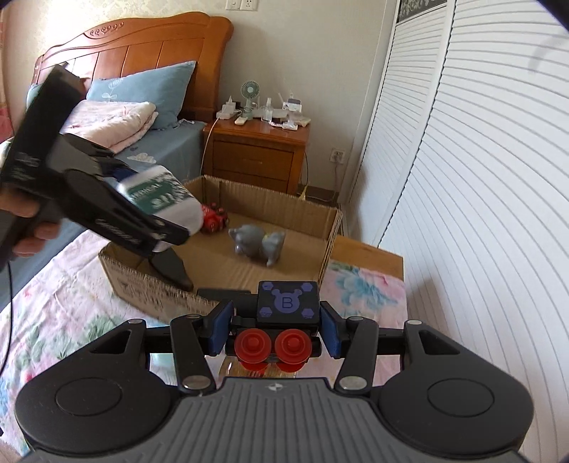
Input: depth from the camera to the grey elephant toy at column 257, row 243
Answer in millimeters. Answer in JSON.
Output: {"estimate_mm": 363}
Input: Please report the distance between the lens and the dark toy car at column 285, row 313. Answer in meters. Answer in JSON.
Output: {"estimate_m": 0.124}
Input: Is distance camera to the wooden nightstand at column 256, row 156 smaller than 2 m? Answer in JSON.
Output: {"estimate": true}
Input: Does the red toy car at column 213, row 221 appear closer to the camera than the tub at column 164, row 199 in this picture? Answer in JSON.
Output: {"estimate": false}
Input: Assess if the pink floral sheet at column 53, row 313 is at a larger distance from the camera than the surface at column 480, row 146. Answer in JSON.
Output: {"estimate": false}
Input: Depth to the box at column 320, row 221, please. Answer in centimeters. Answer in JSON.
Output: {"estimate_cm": 43.2}
